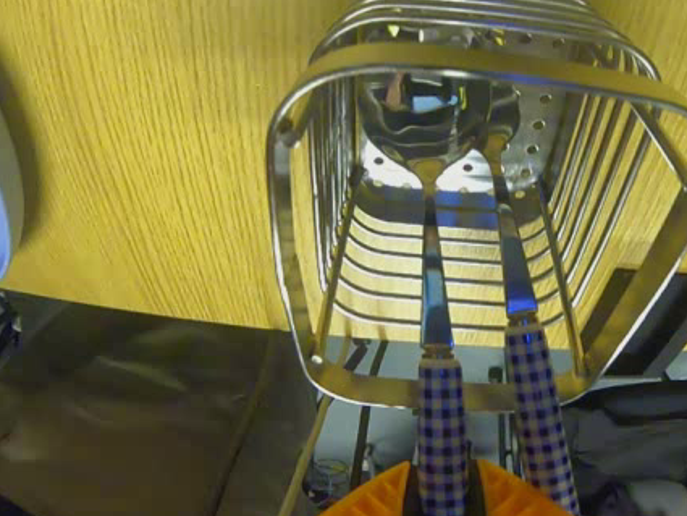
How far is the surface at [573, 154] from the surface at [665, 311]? Around 13.2 centimeters, point to point.
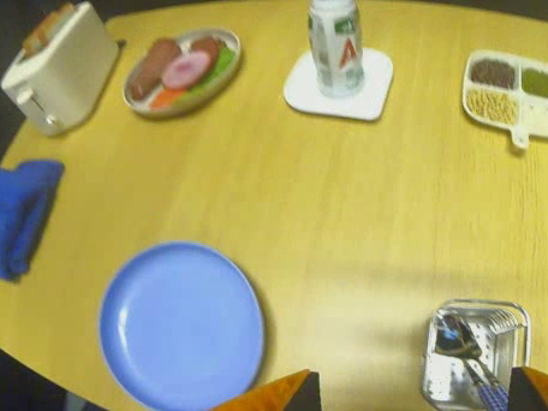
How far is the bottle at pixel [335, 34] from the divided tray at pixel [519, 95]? Around 25.7 centimeters, point to point.
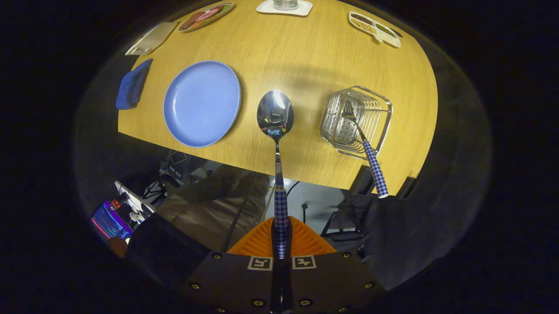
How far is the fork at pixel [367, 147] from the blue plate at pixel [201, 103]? Around 32.5 centimeters, point to point.
